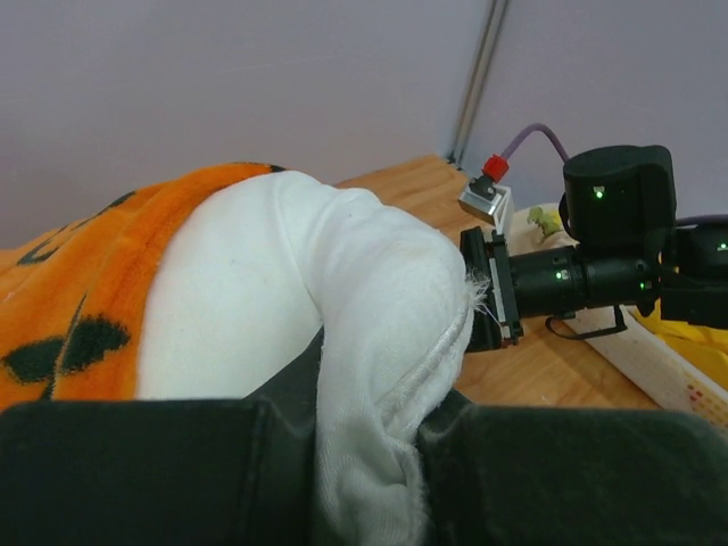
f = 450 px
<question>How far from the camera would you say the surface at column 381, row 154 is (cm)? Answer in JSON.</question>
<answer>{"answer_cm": 87.6}</answer>
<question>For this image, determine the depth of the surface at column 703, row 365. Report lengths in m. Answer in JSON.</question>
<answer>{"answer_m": 0.495}</answer>
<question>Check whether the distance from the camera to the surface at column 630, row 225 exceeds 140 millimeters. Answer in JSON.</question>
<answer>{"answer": true}</answer>
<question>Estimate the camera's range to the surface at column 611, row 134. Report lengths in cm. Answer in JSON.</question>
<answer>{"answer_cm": 73.2}</answer>
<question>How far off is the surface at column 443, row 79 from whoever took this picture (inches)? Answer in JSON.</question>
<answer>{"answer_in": 33.5}</answer>
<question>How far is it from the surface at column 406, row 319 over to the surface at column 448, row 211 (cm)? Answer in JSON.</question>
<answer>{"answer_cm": 76.7}</answer>
